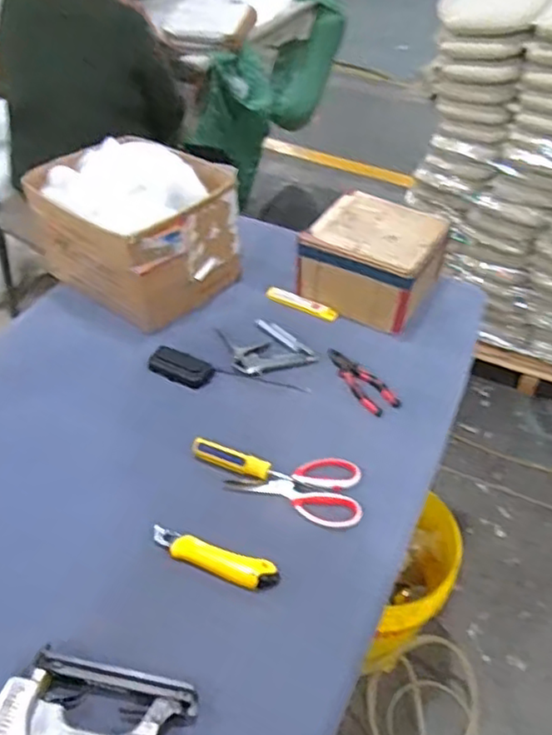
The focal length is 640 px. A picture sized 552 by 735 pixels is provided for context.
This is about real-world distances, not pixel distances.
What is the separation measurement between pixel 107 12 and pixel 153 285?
1.075 metres

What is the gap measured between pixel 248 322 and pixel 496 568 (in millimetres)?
1036

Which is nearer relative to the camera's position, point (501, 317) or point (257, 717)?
point (257, 717)

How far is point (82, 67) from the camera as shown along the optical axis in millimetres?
1813

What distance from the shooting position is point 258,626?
2.504 ft

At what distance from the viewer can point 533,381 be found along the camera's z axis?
2.050 metres

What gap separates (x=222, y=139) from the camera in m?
2.417

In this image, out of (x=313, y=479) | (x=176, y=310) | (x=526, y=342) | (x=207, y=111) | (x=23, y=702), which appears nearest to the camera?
(x=23, y=702)

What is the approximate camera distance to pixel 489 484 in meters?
1.787

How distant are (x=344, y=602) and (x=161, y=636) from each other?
0.736 feet

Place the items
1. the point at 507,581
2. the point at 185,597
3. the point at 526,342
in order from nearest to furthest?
the point at 185,597 < the point at 507,581 < the point at 526,342

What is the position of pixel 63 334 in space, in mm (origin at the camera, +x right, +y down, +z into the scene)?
(-352, -55, 1070)

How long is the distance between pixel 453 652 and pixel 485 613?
0.893ft

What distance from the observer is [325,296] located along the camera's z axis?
1.152m

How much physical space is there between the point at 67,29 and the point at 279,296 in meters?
1.114

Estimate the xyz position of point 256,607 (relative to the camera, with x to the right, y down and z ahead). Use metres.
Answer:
(-0.023, 0.295, 0.776)

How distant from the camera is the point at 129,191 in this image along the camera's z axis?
43.69 inches

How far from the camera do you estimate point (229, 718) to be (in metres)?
0.695

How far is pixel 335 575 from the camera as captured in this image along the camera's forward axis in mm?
798

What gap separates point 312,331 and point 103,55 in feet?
3.802

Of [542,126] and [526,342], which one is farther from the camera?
[526,342]

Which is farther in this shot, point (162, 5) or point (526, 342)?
point (162, 5)

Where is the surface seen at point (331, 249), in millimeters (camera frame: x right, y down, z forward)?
(97, -204, 1113)
